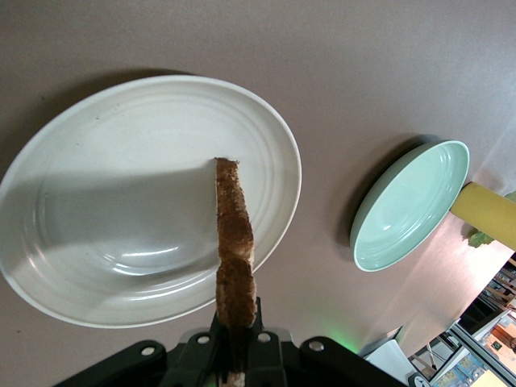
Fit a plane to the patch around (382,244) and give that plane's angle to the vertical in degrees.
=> 71°
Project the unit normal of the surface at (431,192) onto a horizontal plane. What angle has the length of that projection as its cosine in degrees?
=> 73°
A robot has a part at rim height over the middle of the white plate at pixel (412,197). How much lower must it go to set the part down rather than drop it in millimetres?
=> 24mm
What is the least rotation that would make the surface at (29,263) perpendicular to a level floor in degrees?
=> 57°
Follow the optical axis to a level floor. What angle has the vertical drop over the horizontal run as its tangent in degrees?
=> 44°
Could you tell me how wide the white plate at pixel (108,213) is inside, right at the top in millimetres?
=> 191mm
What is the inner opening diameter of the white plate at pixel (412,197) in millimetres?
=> 188mm
